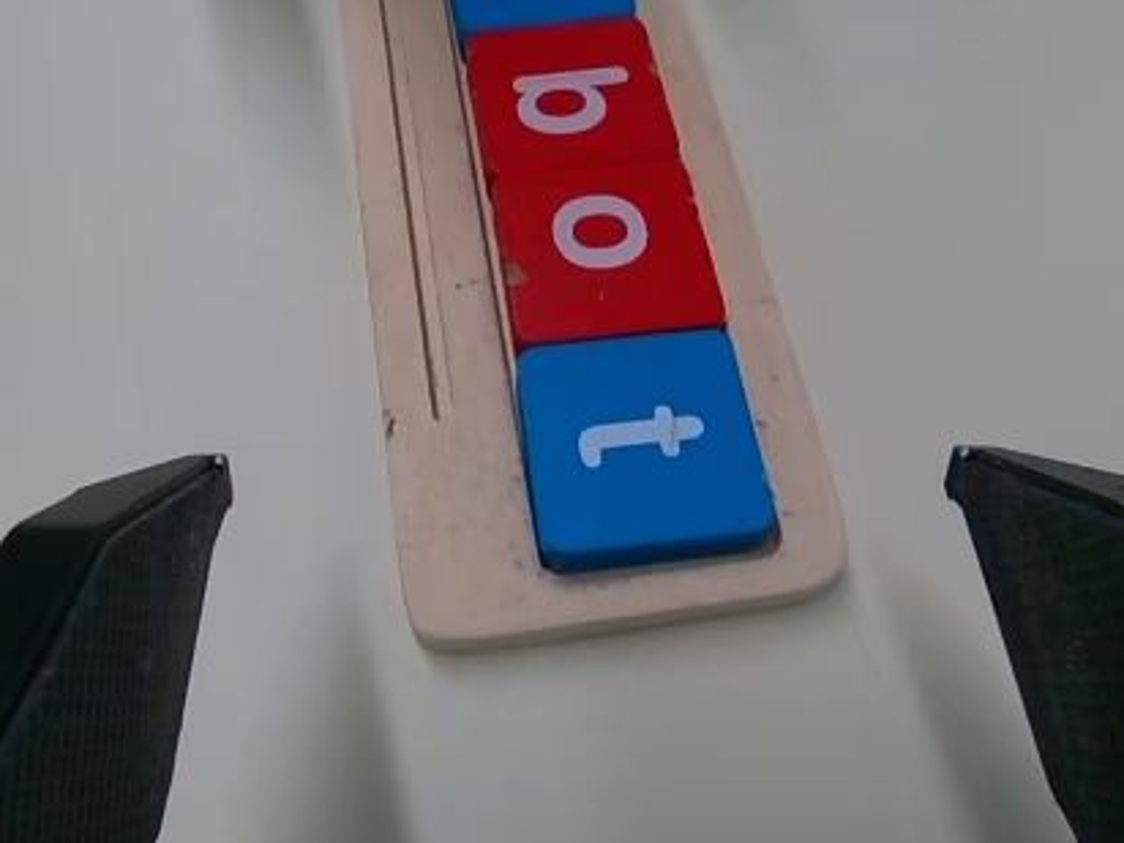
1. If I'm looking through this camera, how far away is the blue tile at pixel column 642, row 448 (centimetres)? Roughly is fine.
15 cm
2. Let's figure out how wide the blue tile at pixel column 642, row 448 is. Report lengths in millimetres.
32 mm
